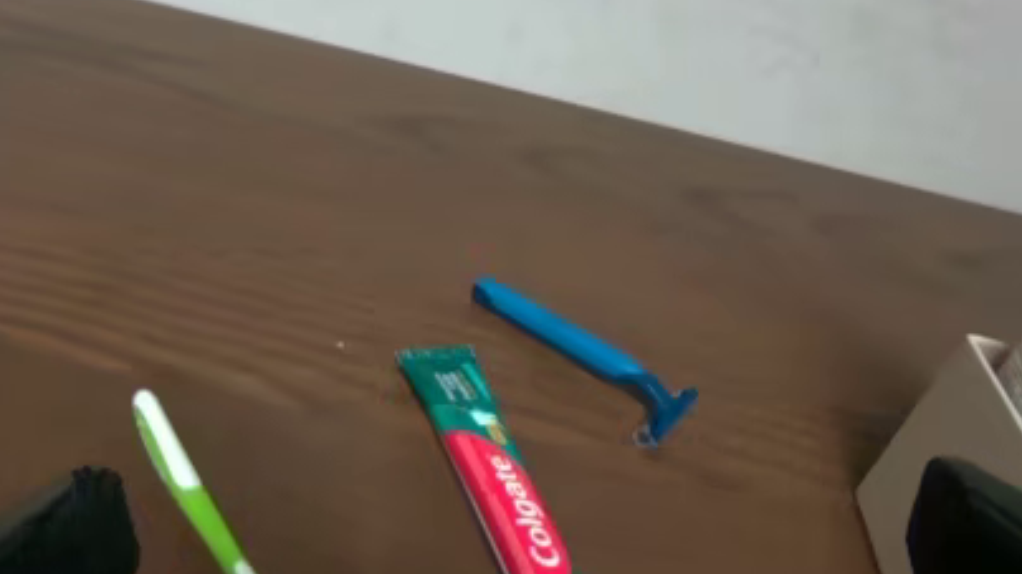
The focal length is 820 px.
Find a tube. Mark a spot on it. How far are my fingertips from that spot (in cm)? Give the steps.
Where the fingertips would meet: at (494, 505), depth: about 9.5 cm
Tube: at (441, 367), depth: about 33.4 cm
Forward = object depth - fingertip depth = 33.4 - 9.5 = 23.9 cm
Right of the fingertips: about -2.4 cm
Down from the fingertips: about 2.9 cm
Total distance = sqrt(forward^2 + right^2 + down^2) = sqrt(23.9^2 + (-2.4)^2 + 2.9^2) = 24.2 cm
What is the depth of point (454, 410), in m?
0.32
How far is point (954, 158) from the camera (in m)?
0.63
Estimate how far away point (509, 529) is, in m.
0.28
